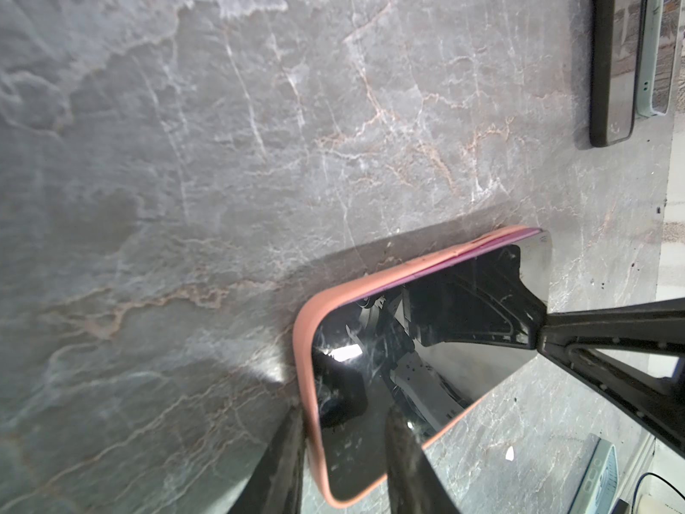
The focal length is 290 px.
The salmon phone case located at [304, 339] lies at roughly 8.8 cm from the camera.
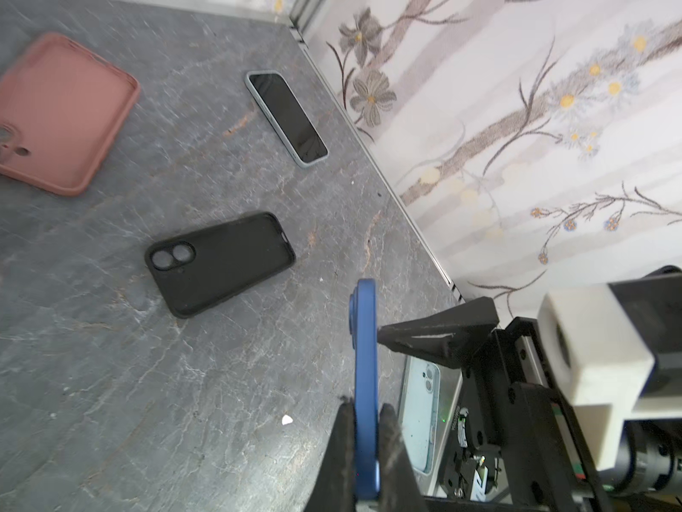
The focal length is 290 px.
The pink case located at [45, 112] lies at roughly 27.7 cm from the camera.
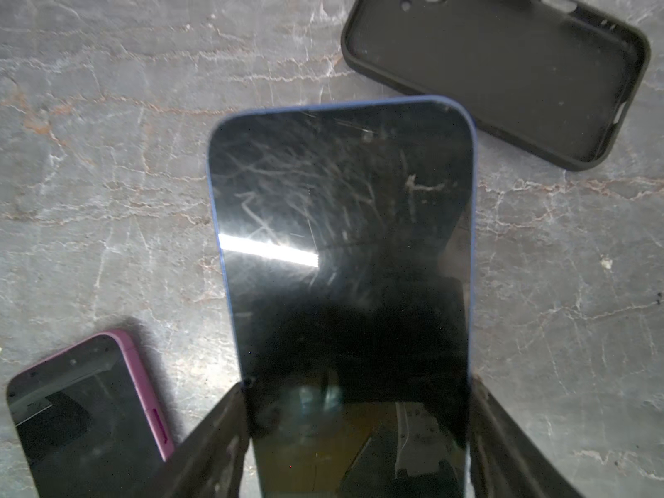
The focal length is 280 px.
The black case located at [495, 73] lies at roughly 14.2 cm from the camera.
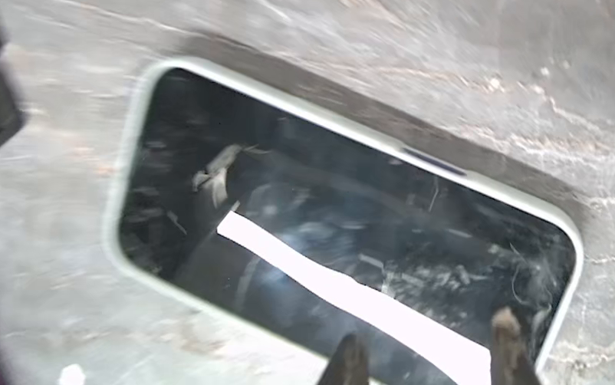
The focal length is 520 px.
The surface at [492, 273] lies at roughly 16.4 cm from the camera.
